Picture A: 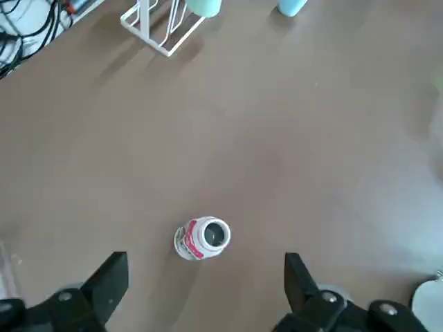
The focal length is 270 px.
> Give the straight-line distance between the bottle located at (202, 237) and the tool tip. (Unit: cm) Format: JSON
{"value_cm": 16.8}
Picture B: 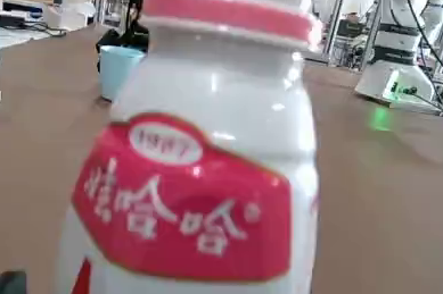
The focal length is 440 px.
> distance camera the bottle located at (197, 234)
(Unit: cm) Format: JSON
{"value_cm": 7.6}
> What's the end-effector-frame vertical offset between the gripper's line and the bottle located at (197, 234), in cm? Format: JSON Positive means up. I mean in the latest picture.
{"up_cm": 4.4}
